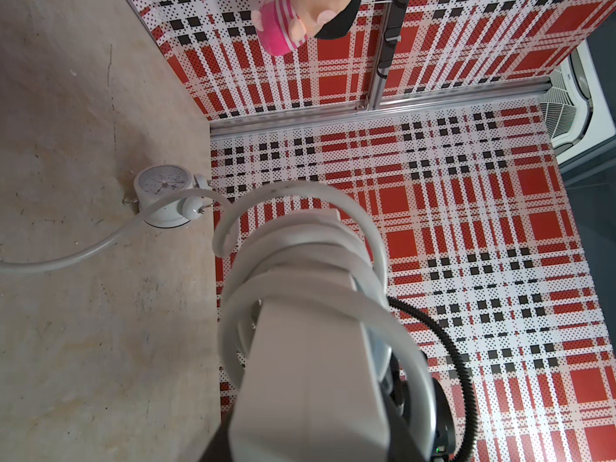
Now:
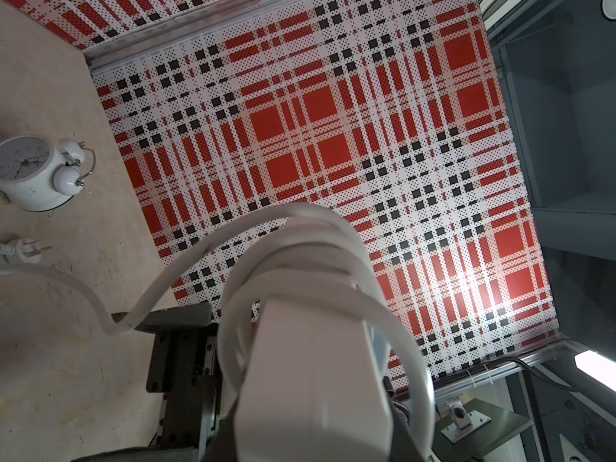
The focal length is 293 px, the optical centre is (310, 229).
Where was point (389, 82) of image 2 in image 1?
[462, 194]
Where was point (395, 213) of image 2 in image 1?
[457, 320]
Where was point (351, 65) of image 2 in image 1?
[427, 173]
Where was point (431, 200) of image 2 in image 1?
[498, 316]
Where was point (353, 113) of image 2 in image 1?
[424, 214]
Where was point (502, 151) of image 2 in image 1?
[577, 281]
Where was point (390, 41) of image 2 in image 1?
[466, 160]
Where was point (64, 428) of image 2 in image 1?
[106, 452]
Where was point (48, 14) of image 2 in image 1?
[198, 91]
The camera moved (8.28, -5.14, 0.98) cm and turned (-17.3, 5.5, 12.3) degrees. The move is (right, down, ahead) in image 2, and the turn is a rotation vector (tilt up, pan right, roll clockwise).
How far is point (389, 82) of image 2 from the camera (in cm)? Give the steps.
Same point in image 1: (462, 194)
Lens distortion: small, but non-square pixels can throw off triangulation
Depth by eye ≈ 73.7 cm
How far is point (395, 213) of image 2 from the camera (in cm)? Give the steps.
Same point in image 1: (457, 320)
Lens distortion: small, but non-square pixels can throw off triangulation
Depth by eye ≈ 76.8 cm
